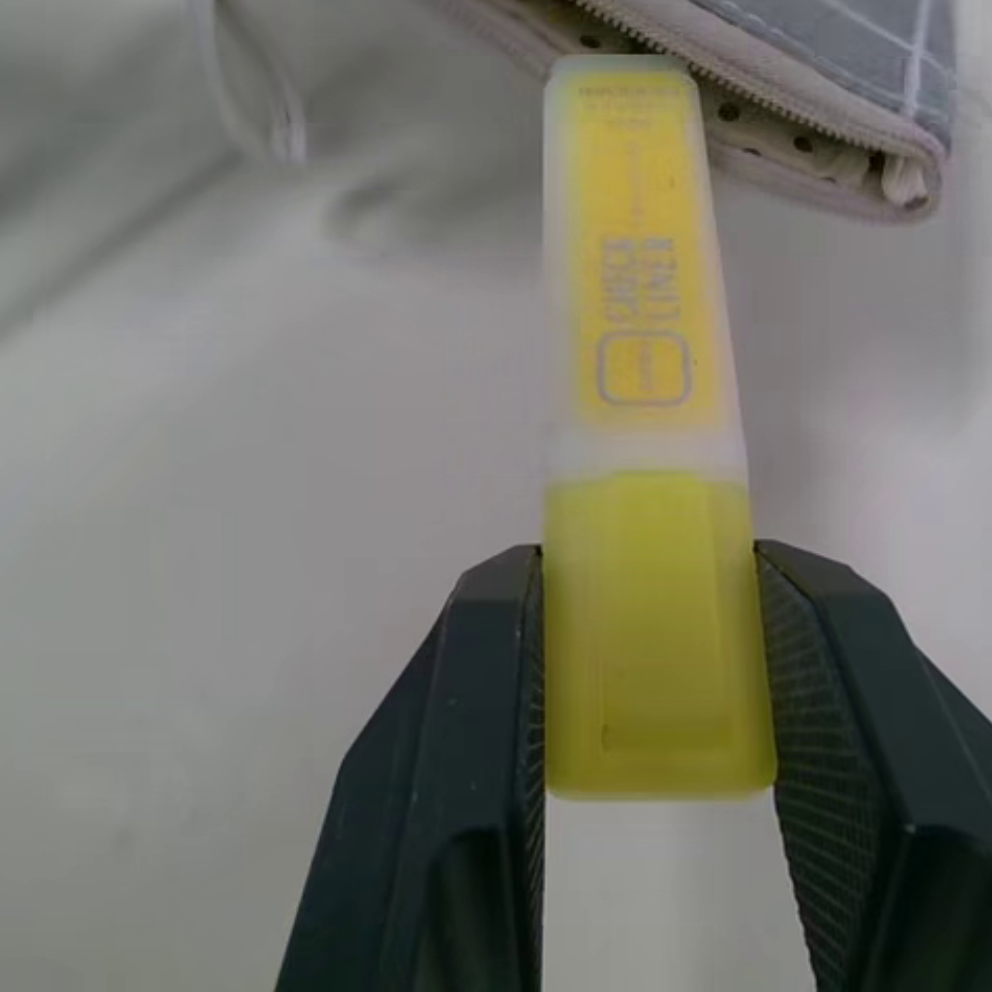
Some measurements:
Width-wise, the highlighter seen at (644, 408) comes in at 0.9 inches.
